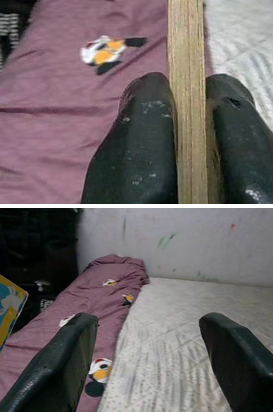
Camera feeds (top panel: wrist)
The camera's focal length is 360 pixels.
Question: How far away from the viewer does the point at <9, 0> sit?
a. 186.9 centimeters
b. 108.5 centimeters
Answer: b. 108.5 centimeters

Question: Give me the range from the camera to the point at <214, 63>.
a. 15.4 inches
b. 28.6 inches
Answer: b. 28.6 inches

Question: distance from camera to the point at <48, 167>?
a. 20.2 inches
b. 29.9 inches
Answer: a. 20.2 inches

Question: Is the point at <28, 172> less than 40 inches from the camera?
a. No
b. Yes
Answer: b. Yes

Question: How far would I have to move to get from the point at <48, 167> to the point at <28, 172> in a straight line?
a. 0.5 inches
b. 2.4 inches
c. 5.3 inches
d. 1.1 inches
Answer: d. 1.1 inches

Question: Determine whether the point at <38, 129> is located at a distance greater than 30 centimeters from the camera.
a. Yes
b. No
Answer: a. Yes

